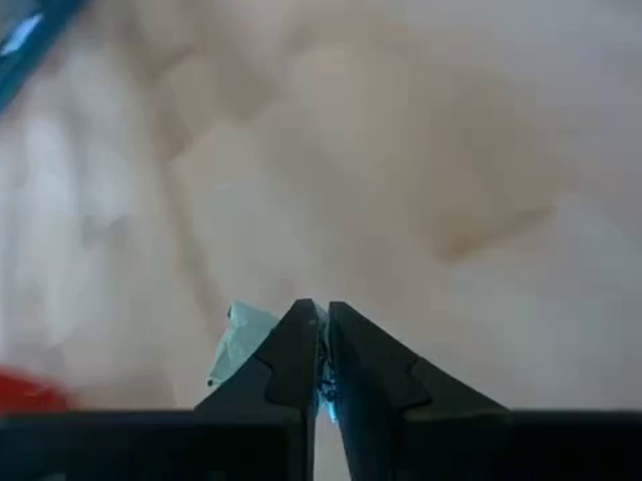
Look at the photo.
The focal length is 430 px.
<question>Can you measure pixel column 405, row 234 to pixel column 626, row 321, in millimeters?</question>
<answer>64 mm</answer>
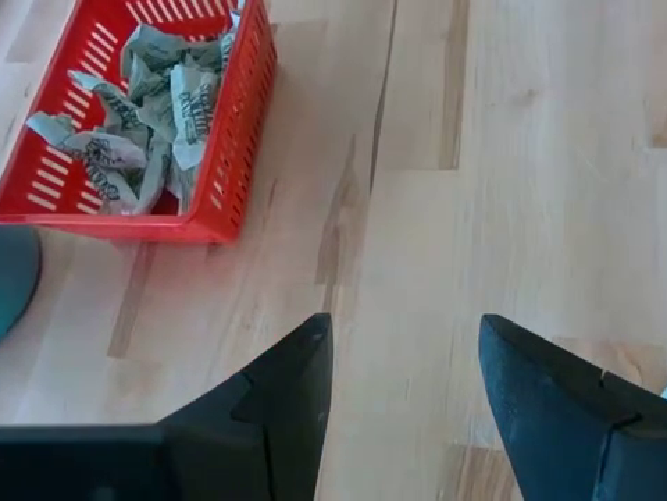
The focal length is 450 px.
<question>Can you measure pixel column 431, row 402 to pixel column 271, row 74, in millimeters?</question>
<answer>207 mm</answer>
